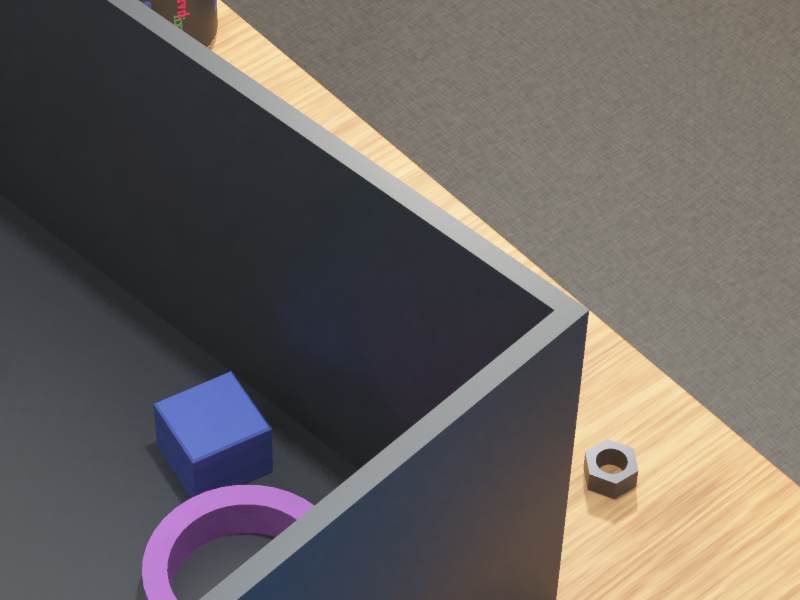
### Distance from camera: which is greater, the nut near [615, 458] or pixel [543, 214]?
pixel [543, 214]

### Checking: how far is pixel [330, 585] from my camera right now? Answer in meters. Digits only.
1.00

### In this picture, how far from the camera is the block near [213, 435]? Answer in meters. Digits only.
1.23

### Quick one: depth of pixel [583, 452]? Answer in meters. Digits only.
1.28

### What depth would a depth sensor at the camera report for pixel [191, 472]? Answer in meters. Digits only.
1.23

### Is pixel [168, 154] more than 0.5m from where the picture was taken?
yes

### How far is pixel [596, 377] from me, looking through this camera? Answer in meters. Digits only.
1.31

